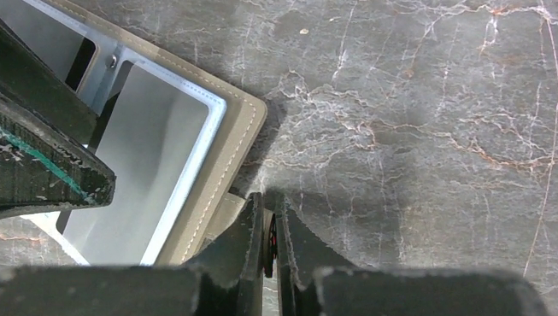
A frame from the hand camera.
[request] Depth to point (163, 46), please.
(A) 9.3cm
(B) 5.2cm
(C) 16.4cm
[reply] C
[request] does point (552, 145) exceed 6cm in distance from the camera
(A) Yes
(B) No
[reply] A
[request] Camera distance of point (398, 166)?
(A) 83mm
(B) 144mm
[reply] B
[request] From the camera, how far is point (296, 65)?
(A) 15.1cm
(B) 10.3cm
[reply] A
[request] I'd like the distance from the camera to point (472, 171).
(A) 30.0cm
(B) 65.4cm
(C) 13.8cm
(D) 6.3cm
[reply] C
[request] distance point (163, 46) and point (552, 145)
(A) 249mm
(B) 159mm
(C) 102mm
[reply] B
